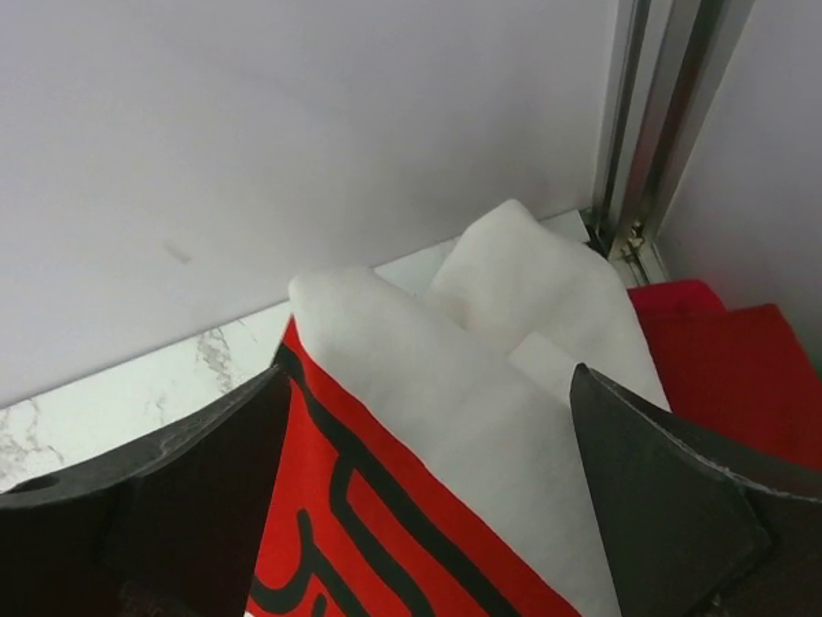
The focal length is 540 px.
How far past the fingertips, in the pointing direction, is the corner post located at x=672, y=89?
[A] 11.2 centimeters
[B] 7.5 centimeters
A
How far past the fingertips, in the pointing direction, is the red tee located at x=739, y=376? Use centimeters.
1.2 centimeters
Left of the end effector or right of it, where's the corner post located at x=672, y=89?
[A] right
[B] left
A
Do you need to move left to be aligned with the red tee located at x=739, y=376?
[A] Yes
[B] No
B
